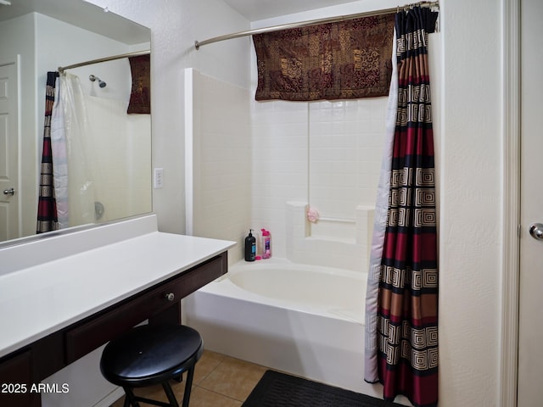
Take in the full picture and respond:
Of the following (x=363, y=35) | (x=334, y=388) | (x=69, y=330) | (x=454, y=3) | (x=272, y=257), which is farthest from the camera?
(x=272, y=257)

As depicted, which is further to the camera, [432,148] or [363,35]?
[363,35]

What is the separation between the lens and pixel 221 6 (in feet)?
8.11

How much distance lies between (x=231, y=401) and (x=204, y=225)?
42.0 inches

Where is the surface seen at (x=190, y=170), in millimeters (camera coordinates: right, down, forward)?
(-510, -211, 2148)

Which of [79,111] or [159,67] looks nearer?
[79,111]

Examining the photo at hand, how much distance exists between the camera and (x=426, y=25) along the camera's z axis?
4.97 feet

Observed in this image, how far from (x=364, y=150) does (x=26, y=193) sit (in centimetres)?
206

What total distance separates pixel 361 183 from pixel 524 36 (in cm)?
133

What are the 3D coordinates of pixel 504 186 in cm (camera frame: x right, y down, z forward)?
(96, -7, 141)

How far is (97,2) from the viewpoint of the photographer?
156cm

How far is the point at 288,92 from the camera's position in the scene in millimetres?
2682

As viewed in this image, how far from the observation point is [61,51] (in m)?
1.43

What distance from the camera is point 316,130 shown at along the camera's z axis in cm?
268

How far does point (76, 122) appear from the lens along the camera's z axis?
1531 millimetres

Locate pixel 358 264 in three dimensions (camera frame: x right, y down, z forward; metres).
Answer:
(0.65, 0.46, 2.56)

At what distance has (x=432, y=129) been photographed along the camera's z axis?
1536 millimetres

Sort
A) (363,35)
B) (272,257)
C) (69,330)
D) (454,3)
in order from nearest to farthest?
(69,330), (454,3), (363,35), (272,257)

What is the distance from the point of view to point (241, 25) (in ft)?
9.00

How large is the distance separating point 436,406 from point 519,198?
100 centimetres

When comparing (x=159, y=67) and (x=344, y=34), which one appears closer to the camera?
(x=159, y=67)

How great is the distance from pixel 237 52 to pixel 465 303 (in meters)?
2.30

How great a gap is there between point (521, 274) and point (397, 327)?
56 centimetres
